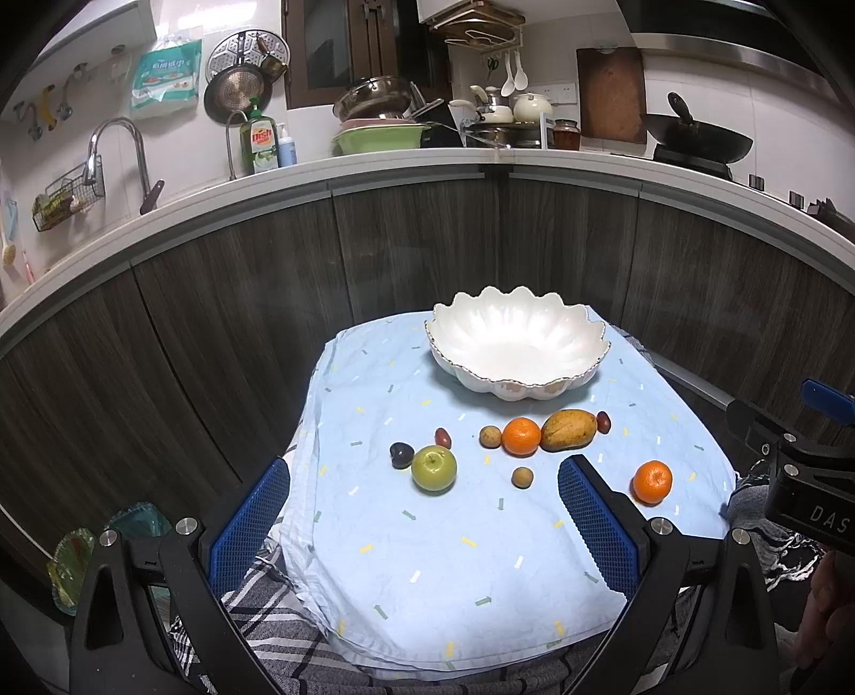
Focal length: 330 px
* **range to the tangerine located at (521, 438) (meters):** 0.36
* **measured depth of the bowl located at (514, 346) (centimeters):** 56
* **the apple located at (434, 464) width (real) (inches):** 2
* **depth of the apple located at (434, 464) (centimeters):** 32
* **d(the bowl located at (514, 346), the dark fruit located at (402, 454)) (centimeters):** 30
